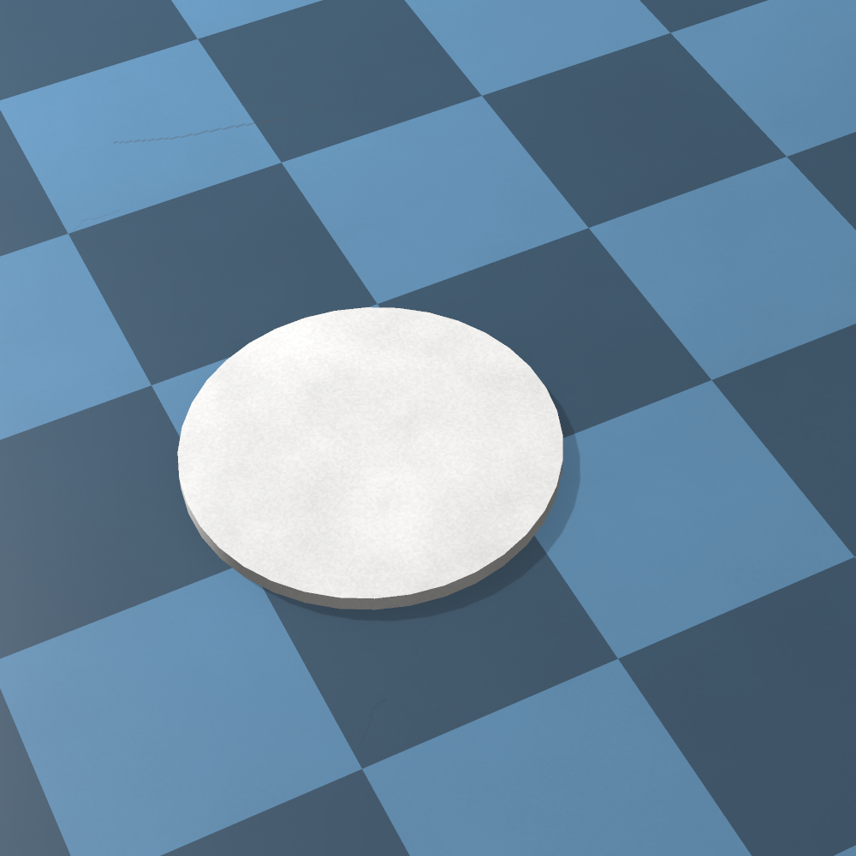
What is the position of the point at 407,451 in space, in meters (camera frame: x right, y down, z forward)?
(-0.005, 0.005, 0.455)

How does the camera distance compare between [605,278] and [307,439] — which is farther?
[605,278]

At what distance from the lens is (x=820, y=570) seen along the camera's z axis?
435 mm

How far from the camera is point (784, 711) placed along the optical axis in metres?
0.411

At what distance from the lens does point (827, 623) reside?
426mm

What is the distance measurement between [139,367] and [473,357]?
8.0cm

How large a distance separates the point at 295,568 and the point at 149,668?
38 mm

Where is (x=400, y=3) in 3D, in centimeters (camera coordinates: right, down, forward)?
(-0.8, -12.1, 57.2)

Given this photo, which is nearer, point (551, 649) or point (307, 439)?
point (551, 649)

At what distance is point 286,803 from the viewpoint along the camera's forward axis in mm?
400

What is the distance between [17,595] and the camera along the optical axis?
0.435 meters

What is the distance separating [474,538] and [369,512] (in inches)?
0.96

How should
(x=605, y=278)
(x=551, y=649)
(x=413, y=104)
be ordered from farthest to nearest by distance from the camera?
(x=413, y=104), (x=605, y=278), (x=551, y=649)

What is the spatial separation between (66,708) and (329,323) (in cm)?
11.8

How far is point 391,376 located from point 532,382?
0.033 meters

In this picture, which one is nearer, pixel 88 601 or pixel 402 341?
pixel 88 601

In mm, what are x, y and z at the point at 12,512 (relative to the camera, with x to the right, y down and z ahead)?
(-93, 19, 451)

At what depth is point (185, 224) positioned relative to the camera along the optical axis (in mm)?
513

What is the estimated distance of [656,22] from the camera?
564 mm

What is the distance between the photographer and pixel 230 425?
46.1cm

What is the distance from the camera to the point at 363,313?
0.484 m

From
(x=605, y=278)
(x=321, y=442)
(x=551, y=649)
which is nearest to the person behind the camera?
(x=551, y=649)

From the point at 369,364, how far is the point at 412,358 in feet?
0.034
